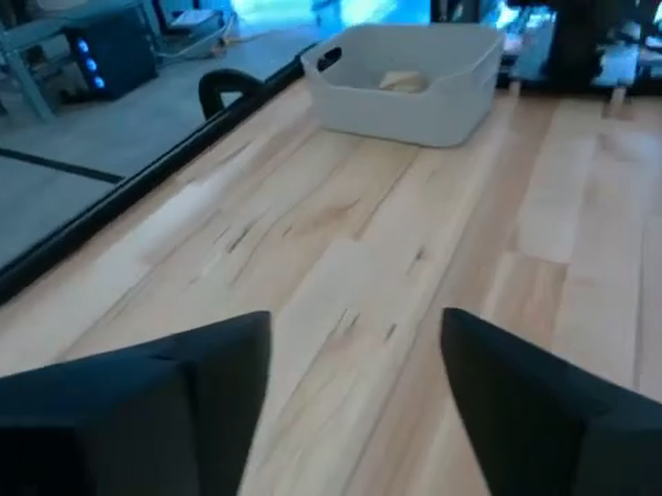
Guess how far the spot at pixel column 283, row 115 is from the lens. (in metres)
0.583 m
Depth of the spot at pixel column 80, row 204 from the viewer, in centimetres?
205.1 cm
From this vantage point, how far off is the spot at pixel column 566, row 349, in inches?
11.0 in
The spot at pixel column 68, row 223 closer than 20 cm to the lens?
no
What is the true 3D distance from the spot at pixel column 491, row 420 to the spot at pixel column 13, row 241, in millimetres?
2292 mm
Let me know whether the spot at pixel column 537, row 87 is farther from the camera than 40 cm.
yes
